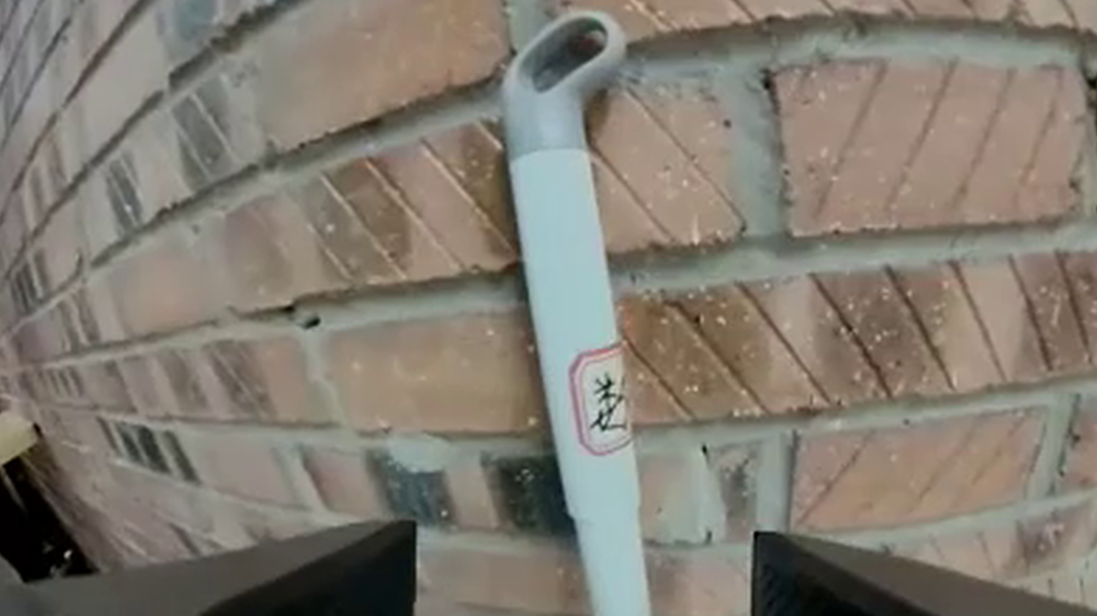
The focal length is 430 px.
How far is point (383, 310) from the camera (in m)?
0.154
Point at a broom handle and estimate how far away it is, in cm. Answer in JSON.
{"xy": [578, 54], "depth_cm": 10.5}
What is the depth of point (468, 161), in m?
0.128
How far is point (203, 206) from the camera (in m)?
0.158
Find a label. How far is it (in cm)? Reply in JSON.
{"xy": [594, 378], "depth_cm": 11.0}
